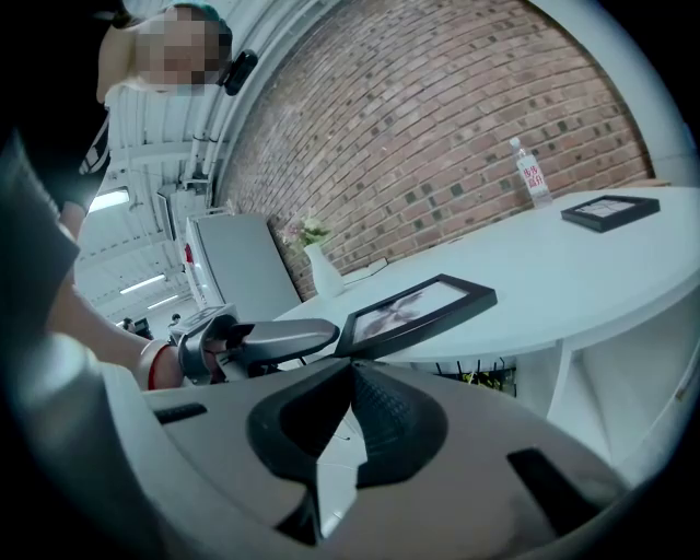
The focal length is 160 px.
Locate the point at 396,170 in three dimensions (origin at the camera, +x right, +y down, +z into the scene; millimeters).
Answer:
(206, -443, 626)

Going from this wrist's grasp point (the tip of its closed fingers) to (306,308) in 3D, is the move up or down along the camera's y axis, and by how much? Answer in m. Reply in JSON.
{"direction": "down", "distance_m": 0.090}

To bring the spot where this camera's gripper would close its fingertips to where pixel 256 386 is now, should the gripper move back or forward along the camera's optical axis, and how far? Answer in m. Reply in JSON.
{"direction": "back", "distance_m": 0.046}

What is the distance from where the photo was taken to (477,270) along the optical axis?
0.208 m

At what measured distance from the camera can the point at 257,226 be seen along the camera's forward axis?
1120 millimetres

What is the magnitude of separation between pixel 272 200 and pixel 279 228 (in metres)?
0.226

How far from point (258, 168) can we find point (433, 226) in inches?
55.99

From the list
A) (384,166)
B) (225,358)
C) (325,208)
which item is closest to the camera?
(225,358)

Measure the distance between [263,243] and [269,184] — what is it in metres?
0.480

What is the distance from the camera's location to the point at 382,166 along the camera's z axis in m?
0.654

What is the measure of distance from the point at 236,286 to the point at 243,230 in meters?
0.410

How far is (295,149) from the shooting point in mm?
883

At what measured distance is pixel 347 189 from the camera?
79.1 cm

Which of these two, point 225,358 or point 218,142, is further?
point 218,142

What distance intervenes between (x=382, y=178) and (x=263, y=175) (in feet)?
3.440

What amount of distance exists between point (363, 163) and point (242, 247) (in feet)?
3.017

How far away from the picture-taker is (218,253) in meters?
0.863

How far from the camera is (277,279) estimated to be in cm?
112.5

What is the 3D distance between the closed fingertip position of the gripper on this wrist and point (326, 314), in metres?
0.303

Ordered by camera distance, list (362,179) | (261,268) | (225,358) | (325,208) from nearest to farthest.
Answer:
(225,358) < (362,179) < (325,208) < (261,268)

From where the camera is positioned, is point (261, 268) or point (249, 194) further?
point (249, 194)

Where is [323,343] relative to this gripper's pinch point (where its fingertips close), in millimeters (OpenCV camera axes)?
(-14, 6, 21)

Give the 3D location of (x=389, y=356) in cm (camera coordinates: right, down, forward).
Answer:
(3.7, 7.4, 13.4)

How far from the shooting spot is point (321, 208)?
923mm

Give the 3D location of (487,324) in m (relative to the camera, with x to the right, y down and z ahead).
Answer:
(0.107, 0.040, 0.101)

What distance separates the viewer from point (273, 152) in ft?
3.278

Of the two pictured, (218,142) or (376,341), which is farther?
(218,142)
